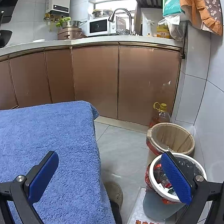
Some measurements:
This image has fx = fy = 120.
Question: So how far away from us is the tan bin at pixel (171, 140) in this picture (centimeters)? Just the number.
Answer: 74.0

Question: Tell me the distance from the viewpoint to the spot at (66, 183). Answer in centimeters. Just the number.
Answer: 19.4

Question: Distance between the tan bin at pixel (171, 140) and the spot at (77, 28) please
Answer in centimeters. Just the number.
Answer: 151.8

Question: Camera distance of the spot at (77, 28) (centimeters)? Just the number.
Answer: 119.9

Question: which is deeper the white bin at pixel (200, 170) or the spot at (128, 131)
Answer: spot at (128, 131)

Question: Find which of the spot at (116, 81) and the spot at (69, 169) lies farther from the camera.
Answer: spot at (116, 81)

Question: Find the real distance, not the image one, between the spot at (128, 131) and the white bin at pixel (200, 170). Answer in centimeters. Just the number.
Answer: 77.2

